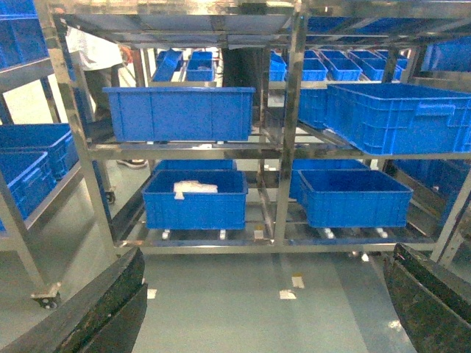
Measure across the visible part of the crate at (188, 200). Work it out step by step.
Actual span: about 40.3 cm
Edge pixels: (144, 200), (245, 200)
Span in pixels = 245 - 144 = 101 px
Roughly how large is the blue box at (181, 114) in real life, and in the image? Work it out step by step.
Actual span: about 45.1 cm
Edge pixels: (112, 114), (252, 114)
Span in pixels = 252 - 112 = 140 px
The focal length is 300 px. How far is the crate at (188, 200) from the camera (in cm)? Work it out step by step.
Depth = focal length * actual span / span in pixels = 300 * 40.3 / 101 = 119.7 cm
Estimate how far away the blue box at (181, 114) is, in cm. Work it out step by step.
Depth = focal length * actual span / span in pixels = 300 * 45.1 / 140 = 96.6 cm
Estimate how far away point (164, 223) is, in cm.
123.7
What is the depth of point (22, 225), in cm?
102.4
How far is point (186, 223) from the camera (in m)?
1.235
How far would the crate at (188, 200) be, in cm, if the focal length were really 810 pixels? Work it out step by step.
Depth = focal length * actual span / span in pixels = 810 * 40.3 / 101 = 323.2 cm
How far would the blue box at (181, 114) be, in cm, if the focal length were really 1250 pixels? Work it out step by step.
Depth = focal length * actual span / span in pixels = 1250 * 45.1 / 140 = 402.7 cm
